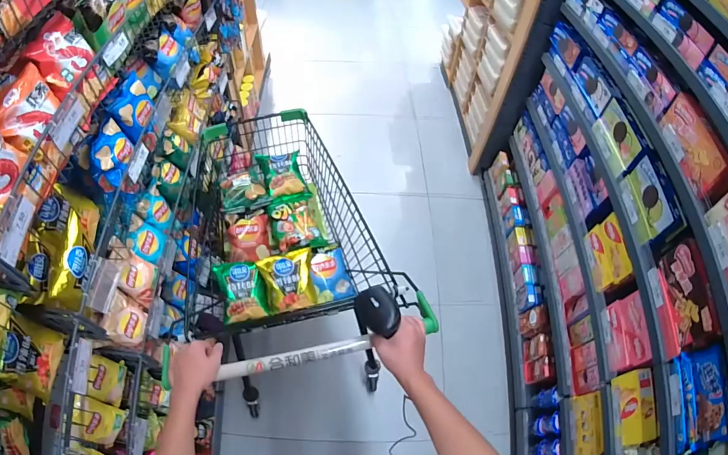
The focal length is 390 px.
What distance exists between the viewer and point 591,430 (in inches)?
39.22

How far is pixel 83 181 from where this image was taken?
777 millimetres

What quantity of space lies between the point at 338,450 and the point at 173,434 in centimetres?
116.9

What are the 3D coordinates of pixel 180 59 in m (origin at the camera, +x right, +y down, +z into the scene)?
(-0.522, -0.508, 0.959)

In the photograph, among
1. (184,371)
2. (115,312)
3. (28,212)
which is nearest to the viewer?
(28,212)

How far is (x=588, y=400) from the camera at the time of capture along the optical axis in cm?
106.4

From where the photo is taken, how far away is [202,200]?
138.2 centimetres

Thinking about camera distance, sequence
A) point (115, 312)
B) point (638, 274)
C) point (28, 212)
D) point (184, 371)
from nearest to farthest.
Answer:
1. point (28, 212)
2. point (184, 371)
3. point (115, 312)
4. point (638, 274)

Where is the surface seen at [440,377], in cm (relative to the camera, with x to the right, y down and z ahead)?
(35.6, 66.5, 161.4)

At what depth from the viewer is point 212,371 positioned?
597mm

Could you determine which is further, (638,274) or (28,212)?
(638,274)

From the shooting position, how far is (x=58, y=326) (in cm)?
55.7

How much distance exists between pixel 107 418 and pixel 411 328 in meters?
0.78

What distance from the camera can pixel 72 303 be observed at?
540mm

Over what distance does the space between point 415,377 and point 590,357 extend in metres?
0.97

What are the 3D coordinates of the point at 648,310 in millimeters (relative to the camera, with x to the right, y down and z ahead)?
(781, 202, 813)

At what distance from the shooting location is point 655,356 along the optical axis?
0.77 meters

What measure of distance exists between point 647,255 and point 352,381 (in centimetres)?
124.3

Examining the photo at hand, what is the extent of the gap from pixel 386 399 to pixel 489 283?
2.647ft

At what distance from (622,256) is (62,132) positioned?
1426 millimetres

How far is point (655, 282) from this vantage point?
2.651ft

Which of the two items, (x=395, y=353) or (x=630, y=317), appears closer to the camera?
(x=395, y=353)

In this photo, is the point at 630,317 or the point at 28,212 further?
the point at 630,317
